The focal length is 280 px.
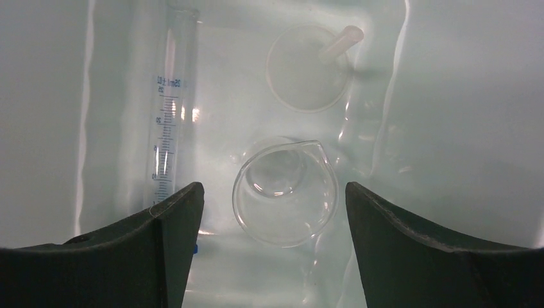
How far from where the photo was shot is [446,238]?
0.073 m

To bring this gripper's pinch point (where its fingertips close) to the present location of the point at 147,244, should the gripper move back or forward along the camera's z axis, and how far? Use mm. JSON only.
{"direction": "back", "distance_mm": 65}

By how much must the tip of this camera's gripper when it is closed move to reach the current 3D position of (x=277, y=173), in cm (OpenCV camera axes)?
(0.2, -0.4, 6.6)

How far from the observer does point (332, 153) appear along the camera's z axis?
214 mm

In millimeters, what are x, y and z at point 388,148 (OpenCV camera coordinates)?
(89, -8, 222)

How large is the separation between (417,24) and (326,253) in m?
0.189

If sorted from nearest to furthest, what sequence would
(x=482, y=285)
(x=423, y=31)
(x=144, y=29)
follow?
(x=482, y=285) < (x=144, y=29) < (x=423, y=31)

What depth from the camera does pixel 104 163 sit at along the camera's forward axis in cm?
20.7

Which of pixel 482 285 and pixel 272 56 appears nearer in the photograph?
pixel 482 285

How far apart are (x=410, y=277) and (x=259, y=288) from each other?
7.06 inches

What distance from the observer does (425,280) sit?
0.229ft

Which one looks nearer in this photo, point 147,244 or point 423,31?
point 147,244

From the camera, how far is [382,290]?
0.098m

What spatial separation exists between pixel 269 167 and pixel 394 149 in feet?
0.334

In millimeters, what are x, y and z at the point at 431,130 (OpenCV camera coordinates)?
(124, -23, 222)

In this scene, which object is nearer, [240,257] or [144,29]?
[144,29]

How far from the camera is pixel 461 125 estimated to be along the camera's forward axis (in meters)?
0.224

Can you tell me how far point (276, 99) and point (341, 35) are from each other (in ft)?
0.211

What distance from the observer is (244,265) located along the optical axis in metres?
0.227

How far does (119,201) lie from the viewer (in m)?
0.212

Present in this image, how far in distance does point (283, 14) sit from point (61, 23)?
148 millimetres

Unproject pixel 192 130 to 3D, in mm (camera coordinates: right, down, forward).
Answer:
(-62, -21, 204)

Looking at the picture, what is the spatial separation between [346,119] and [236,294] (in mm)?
168

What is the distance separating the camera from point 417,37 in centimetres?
20.8

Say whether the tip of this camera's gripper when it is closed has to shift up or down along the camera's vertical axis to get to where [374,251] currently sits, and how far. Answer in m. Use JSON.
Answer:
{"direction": "down", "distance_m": 0.020}

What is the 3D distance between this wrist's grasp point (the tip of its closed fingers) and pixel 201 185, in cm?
3.8

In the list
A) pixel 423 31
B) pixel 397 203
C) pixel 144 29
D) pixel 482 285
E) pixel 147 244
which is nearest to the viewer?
pixel 482 285
